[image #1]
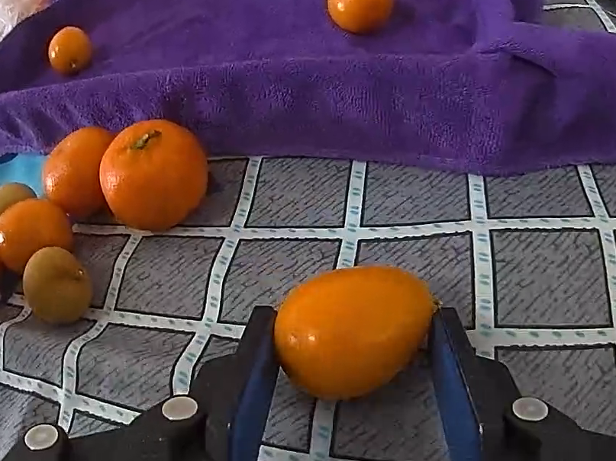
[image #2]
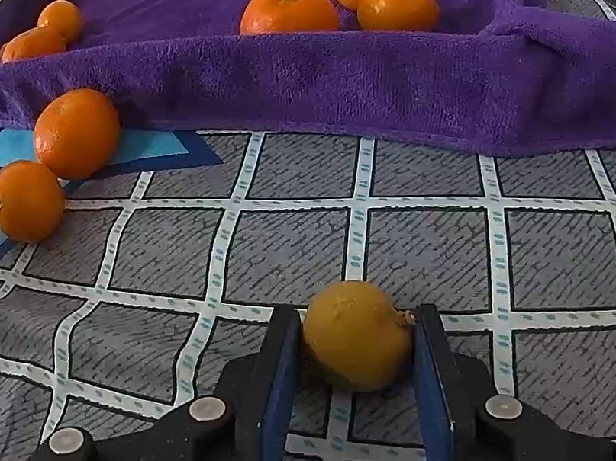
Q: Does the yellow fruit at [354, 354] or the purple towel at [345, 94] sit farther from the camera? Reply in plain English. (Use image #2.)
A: Checking the yellow fruit at [354, 354] against the purple towel at [345, 94], the farther from the camera turns out to be the purple towel.
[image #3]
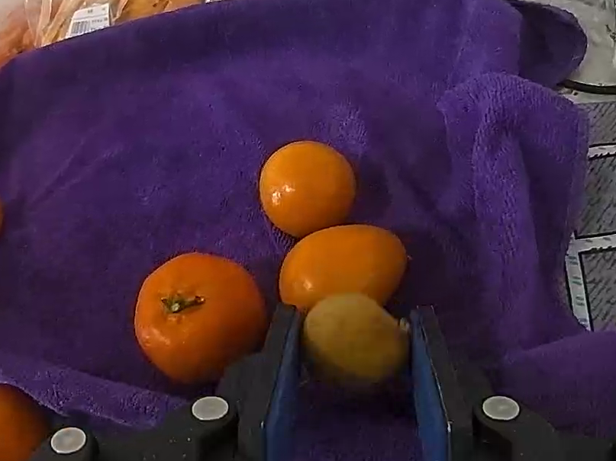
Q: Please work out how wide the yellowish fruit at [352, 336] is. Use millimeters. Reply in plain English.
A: The yellowish fruit at [352, 336] has a width of 25 millimetres.
